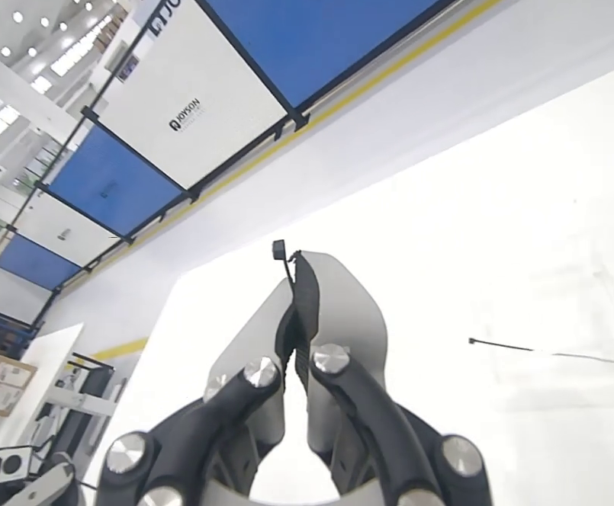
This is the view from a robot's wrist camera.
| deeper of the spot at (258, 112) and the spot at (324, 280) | The spot at (258, 112). |
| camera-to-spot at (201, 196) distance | 3.02 m. |
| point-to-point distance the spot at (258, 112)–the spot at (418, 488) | 2.58 m. |
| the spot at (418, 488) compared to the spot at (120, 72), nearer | The spot at (418, 488). |
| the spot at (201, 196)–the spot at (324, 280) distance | 3.08 m. |
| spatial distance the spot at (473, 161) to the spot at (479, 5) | 1.96 m. |
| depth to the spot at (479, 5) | 1.84 m. |
